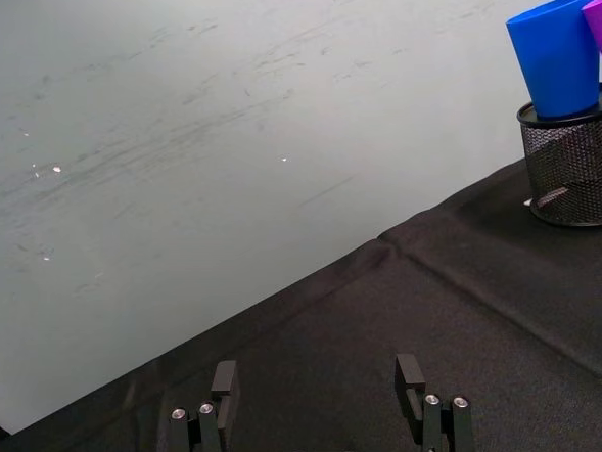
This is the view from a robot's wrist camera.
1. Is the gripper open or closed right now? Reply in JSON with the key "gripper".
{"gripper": "open"}
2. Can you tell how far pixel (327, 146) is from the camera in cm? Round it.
72
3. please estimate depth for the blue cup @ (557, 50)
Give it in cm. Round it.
29
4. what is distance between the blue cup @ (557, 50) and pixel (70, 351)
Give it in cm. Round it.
77
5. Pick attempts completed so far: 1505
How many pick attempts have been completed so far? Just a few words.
1505 pick attempts
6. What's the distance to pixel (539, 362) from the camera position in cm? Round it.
25
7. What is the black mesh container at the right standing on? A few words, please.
the black cloth
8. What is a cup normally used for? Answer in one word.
drinking
